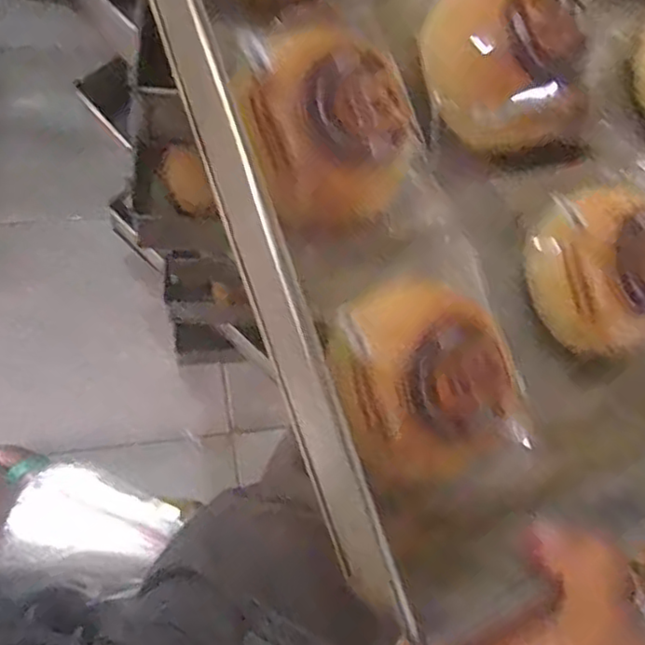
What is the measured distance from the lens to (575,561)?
303mm

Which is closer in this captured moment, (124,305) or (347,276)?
(347,276)

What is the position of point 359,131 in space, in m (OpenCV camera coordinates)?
(0.016, -0.089, 0.308)

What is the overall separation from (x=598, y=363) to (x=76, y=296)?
0.887 metres

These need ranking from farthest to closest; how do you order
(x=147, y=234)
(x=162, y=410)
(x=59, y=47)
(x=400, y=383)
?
(x=59, y=47) > (x=162, y=410) > (x=147, y=234) > (x=400, y=383)

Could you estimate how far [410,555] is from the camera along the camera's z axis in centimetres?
35.1

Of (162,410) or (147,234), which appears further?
(162,410)

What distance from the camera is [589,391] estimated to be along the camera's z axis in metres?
0.384

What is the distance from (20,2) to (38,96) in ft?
0.630

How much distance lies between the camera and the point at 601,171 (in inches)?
14.99

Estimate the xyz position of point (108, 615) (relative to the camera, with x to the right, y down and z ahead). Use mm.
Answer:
(-171, 233, 522)

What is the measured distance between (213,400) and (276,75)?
0.768 meters

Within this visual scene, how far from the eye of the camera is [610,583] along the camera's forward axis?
29.6 centimetres

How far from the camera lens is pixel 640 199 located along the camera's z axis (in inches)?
13.99

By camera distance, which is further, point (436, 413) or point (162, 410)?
point (162, 410)

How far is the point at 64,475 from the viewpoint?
1.957 ft

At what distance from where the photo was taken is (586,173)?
0.380 meters

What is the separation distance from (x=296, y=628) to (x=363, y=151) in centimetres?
31.9

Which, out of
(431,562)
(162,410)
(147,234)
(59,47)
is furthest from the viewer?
(59,47)

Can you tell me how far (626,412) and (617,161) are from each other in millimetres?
140

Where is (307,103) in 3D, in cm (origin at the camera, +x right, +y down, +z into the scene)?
(-0.7, -9.9, 29.8)

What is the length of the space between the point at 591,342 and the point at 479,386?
90 mm

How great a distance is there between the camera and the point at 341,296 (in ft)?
1.067
